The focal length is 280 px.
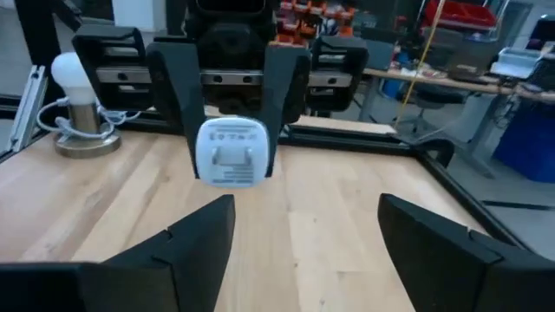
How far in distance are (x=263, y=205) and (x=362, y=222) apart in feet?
0.47

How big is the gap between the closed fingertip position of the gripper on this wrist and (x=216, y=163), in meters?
0.04

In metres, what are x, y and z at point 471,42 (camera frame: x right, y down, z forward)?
(1.656, -0.988, 2.384)

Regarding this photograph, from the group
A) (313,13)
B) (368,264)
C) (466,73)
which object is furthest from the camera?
(466,73)

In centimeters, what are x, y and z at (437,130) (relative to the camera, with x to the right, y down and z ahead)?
(176.2, -30.1, 309.2)

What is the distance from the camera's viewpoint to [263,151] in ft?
0.38

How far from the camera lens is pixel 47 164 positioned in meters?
0.42

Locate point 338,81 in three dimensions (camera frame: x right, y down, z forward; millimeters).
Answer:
(43, -55, 199)

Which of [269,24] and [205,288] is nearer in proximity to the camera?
[205,288]

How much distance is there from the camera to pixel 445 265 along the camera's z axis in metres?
0.07

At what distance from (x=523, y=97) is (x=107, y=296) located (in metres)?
2.97

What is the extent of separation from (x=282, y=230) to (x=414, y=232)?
29.2 cm

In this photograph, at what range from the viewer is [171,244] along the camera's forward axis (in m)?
0.07

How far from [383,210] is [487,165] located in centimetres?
333.0

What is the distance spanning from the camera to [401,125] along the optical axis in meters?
3.27

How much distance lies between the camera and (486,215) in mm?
426

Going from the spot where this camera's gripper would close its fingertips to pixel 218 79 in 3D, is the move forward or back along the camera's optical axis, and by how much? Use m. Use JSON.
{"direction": "forward", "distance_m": 0.079}

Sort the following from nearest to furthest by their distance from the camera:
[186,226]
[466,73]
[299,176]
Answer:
1. [186,226]
2. [299,176]
3. [466,73]

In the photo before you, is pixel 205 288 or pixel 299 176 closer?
pixel 205 288

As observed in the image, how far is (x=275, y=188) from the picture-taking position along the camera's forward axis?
0.44 meters

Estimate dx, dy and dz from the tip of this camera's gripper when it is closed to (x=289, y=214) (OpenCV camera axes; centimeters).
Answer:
(0.4, 6.1, 28.2)

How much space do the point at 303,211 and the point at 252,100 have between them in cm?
23.1

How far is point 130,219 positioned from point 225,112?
0.22 m

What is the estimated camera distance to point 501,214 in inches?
79.74

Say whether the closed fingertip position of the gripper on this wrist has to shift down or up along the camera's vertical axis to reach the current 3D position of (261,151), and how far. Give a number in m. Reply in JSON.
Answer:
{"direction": "up", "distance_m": 0.021}

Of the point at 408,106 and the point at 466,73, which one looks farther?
the point at 408,106

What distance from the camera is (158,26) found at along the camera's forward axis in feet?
15.21
